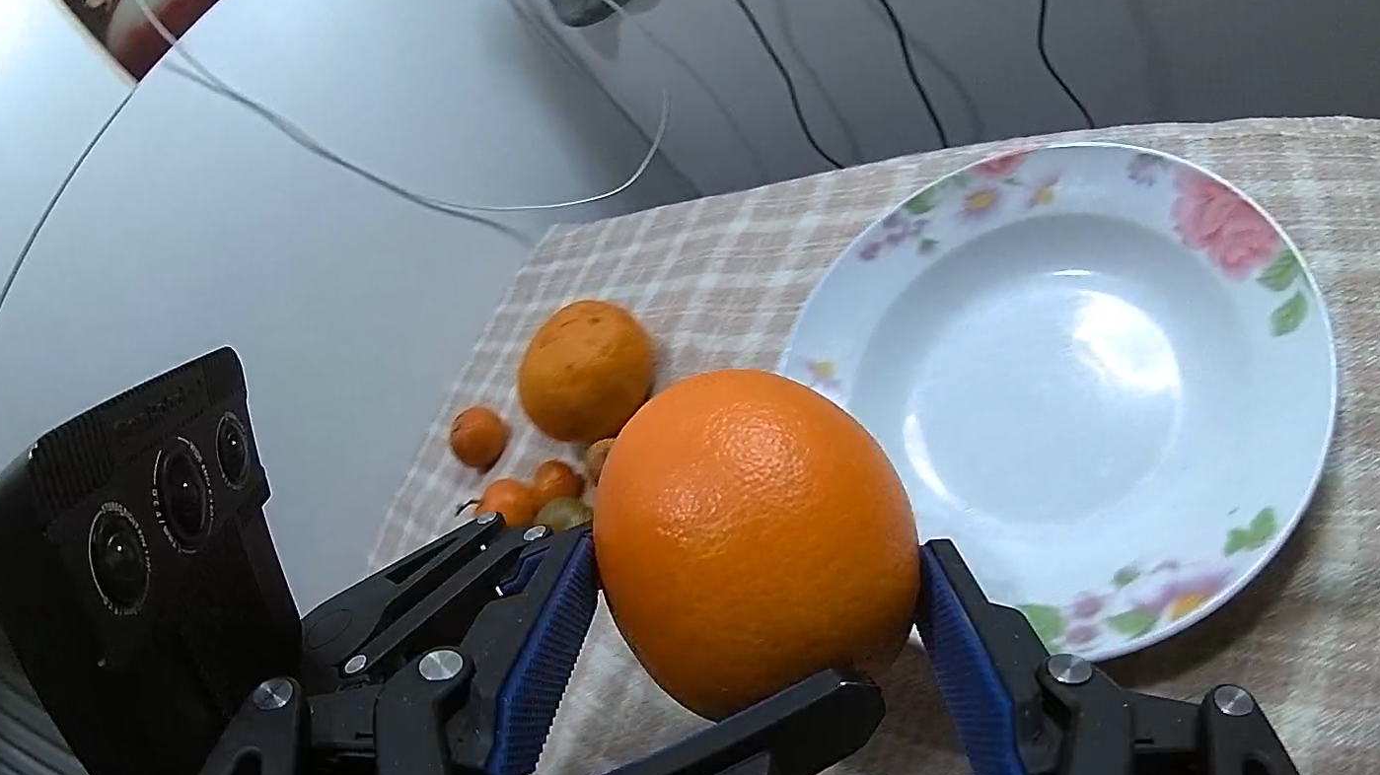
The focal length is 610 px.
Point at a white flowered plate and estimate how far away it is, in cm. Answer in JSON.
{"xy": [1086, 350], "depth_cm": 17.6}
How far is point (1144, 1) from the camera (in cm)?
28.0
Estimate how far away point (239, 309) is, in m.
0.331
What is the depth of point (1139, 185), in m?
0.168
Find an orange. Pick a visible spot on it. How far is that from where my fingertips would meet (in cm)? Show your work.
Where the fingertips would meet: pixel (753, 559), depth: about 12.9 cm
Orange: pixel (757, 545), depth: about 9.6 cm
Forward = object depth - fingertip depth = 9.6 - 12.9 = -3.3 cm
Right of the fingertips: about 0.0 cm
Down from the fingertips: about -1.2 cm
Distance = sqrt(forward^2 + right^2 + down^2) = sqrt((-3.3)^2 + 0.0^2 + (-1.2)^2) = 3.5 cm
